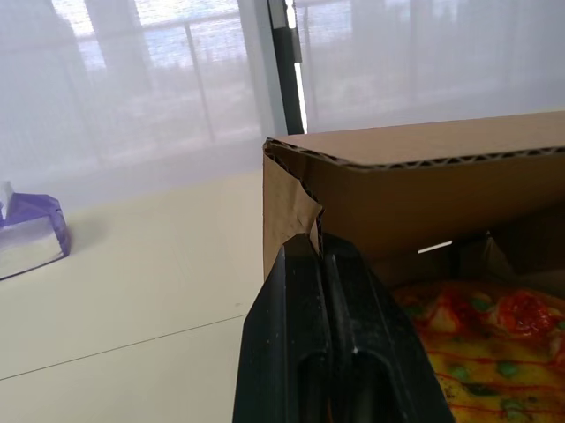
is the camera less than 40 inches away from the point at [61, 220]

Yep.

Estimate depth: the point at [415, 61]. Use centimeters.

77.5 centimeters.

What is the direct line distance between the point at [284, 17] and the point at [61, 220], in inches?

22.6 inches.

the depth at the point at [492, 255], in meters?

0.258 meters.

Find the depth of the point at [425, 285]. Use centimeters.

25.9 centimeters.

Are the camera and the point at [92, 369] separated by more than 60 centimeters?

Nope.

